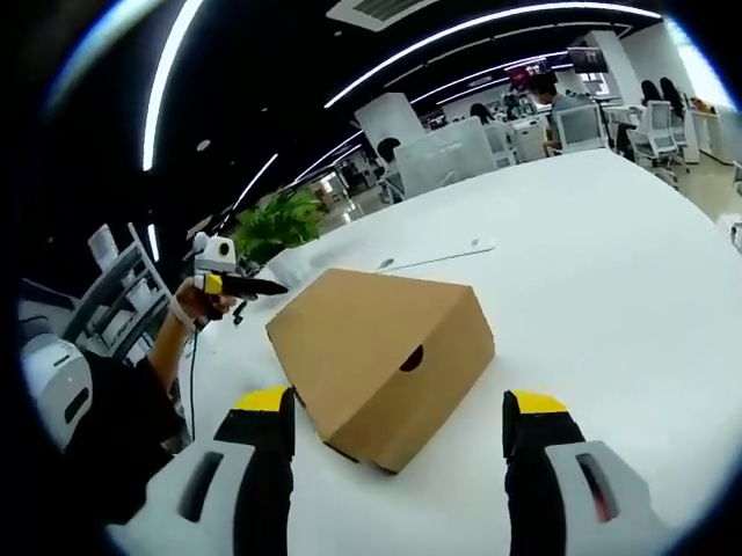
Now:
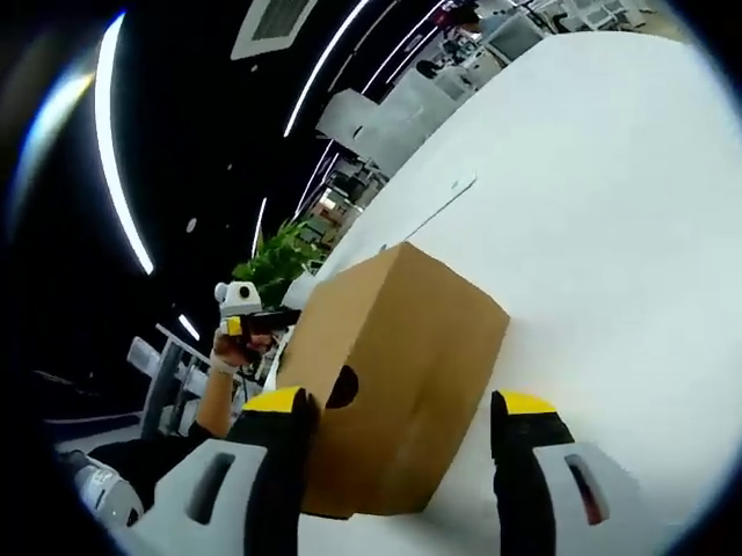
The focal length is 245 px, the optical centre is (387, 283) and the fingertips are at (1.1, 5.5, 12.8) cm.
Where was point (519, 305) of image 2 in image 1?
[511, 345]
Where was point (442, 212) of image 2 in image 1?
[457, 258]
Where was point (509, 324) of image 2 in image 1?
[494, 358]
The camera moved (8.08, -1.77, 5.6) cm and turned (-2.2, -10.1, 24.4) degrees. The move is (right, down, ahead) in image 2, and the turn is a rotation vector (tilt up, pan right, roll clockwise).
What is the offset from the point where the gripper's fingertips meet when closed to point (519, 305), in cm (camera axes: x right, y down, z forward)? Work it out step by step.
Match in image 1: (511, 345)
Lens distortion: too large to triangulate
Depth ~ 14.5 cm
Right of the camera ~ 8.8 cm
Down from the camera ~ 1.5 cm
From the fingertips = (right, down, depth) - fingertips = (8.8, 1.5, 14.5) - (1.1, 5.5, 12.8) = (7.7, -4.0, 1.7) cm
Between the fingers? no
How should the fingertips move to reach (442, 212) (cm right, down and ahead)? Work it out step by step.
Match in image 1: (457, 258)
Lens distortion: small
Without the rotation = (457, 258) rotated by (2.2, 10.1, -24.4) degrees = (486, 209)
Parallax in x = 486 - 442 = 44 px
Pixels from centre = 486 - 387 = 99 px
Depth = (focal length * move right - pixels from centre * move ahead) / parallax = (245 * 8.08 - 99 * 5.6) / 44 = (1979.6 - 554.4) / 44 = 1425.2 / 44 = 32.4 cm
Right of the camera ~ 7.6 cm
Down from the camera ~ -9.8 cm
From the fingertips = (right, down, depth) - fingertips = (7.6, -9.8, 32.4) - (1.1, 5.5, 12.8) = (6.5, -15.3, 19.6) cm
Between the fingers? no
